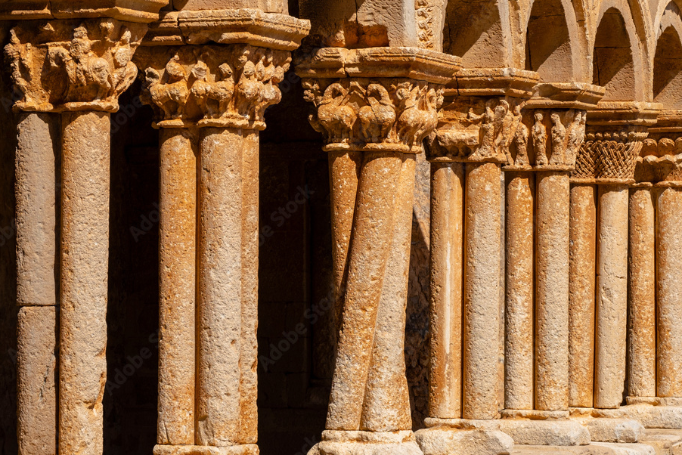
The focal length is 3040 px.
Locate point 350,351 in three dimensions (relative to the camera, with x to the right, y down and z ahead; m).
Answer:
(0.05, 0.62, 15.17)

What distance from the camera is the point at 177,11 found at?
1355 cm

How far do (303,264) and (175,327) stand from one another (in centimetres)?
950

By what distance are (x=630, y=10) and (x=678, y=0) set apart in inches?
88.0

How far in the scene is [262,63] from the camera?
44.8 feet

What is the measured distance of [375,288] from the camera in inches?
599

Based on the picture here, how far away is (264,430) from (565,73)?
4197mm

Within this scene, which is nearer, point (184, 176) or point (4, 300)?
point (184, 176)

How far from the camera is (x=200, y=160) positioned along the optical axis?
13531mm

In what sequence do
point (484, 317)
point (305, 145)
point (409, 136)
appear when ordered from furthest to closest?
point (305, 145) > point (484, 317) > point (409, 136)

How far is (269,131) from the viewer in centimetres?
2294

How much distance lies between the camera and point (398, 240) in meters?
15.4

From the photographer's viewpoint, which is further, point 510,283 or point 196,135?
point 510,283

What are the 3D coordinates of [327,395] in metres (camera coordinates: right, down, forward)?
(-0.10, 1.25, 22.64)

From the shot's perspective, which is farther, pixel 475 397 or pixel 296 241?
pixel 296 241

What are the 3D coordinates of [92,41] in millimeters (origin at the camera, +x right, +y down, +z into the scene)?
(-993, -745, 12148)

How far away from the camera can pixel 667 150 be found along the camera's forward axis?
81.7ft

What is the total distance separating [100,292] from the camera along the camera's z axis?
486 inches

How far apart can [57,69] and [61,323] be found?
40.4 inches

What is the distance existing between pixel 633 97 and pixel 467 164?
177 inches

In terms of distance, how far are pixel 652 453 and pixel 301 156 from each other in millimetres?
3582

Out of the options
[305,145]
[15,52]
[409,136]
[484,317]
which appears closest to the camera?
[15,52]

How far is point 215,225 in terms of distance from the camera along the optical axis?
1341 cm
